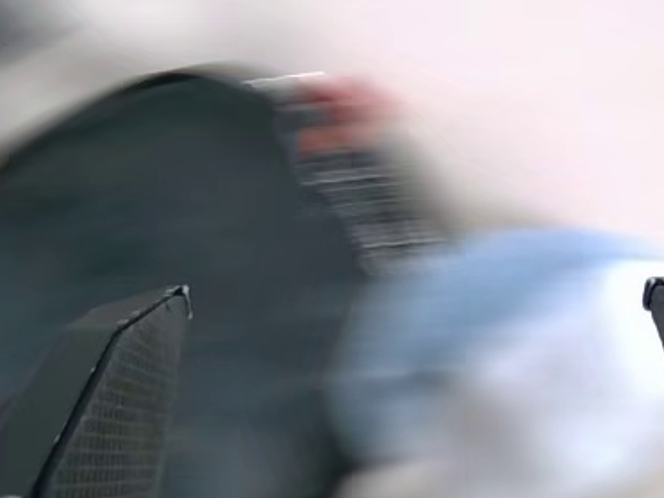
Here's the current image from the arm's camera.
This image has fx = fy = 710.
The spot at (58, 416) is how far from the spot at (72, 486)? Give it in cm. 0.7 centimeters.
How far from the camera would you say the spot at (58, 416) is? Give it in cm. 6.7 centimeters.
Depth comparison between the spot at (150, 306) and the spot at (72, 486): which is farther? The spot at (150, 306).
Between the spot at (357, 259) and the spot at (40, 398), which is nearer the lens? The spot at (40, 398).
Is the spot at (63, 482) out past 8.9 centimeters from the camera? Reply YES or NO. NO.
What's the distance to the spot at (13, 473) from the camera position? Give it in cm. 6.1 centimeters.
